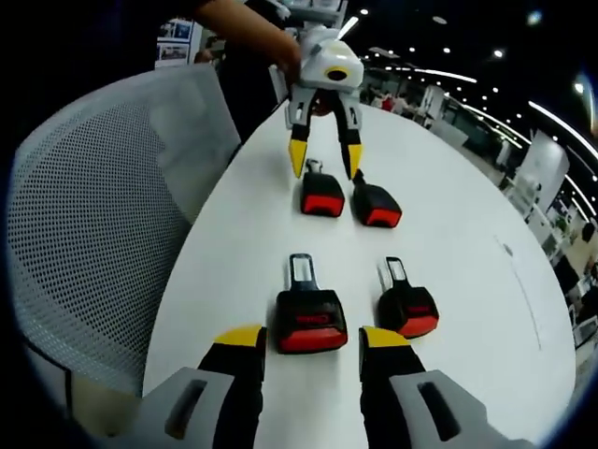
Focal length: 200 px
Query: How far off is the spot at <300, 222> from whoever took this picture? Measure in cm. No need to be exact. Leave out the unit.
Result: 24
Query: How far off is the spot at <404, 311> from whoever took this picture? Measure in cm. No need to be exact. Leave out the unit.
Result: 14
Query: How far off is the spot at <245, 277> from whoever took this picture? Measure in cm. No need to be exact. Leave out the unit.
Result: 18
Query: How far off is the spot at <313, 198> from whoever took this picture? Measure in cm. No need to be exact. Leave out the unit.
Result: 23
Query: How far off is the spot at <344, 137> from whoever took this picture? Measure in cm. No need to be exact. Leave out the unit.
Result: 24
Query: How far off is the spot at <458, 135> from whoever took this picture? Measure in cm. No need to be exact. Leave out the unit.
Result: 108
